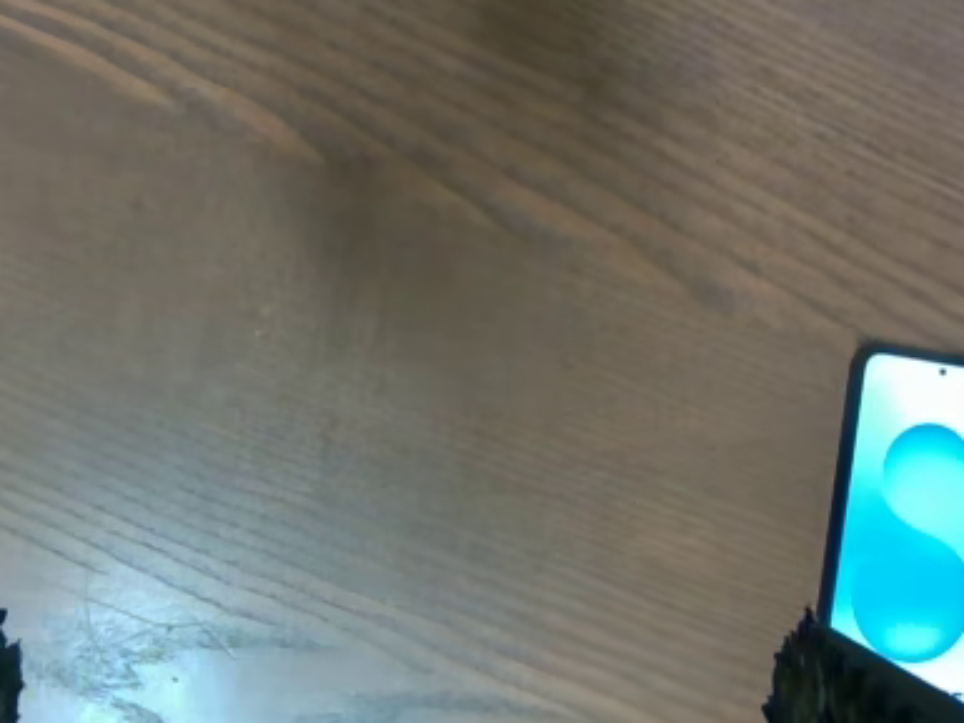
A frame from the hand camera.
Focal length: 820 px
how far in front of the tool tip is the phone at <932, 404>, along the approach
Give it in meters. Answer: 0.235 m
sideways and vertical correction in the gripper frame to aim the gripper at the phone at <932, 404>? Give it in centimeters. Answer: 22.7 cm to the right and 8.9 cm down
